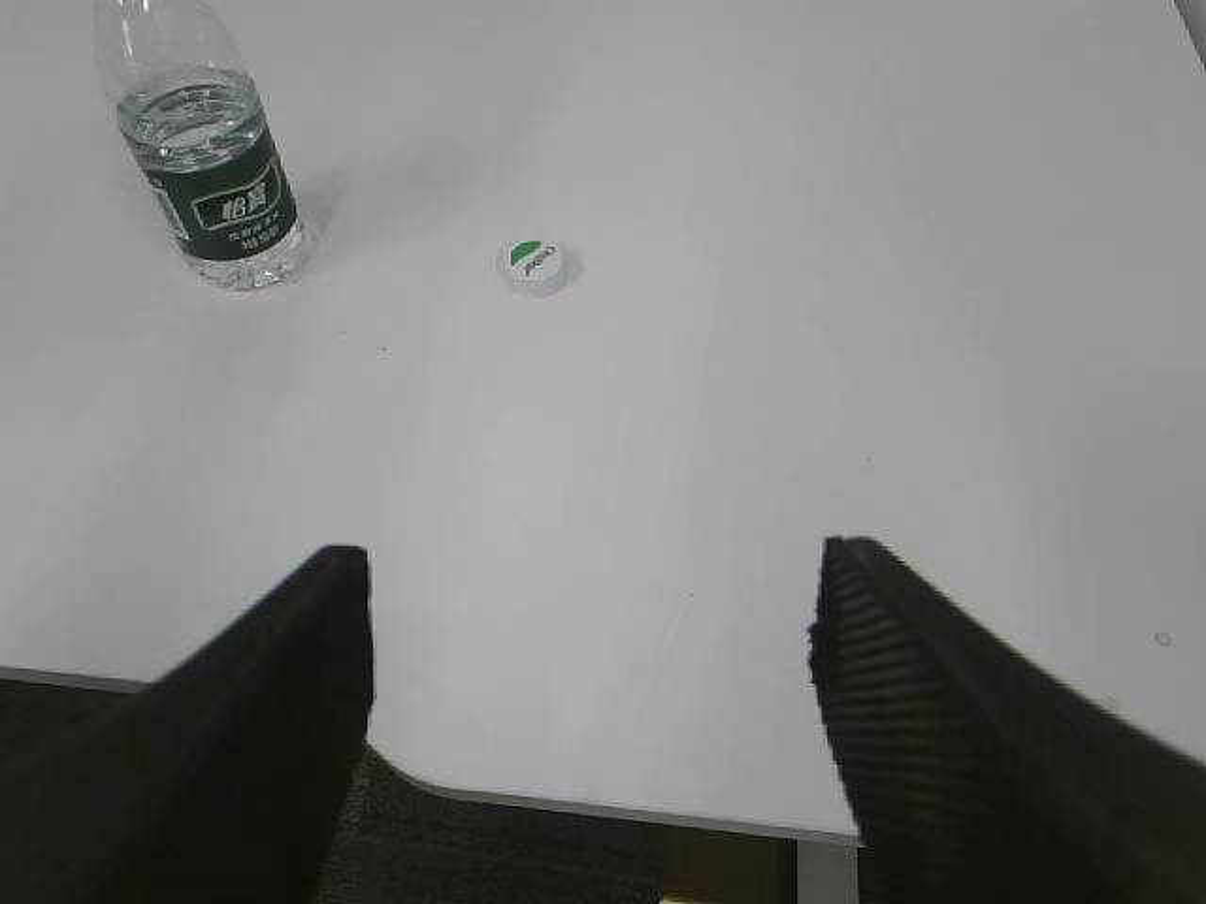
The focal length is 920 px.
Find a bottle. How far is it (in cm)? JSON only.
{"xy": [178, 85], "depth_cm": 37.2}
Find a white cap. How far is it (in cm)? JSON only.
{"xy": [534, 268], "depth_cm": 45.3}
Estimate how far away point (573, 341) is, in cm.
44.0
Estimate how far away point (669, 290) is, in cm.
46.0
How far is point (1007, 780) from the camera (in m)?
0.071
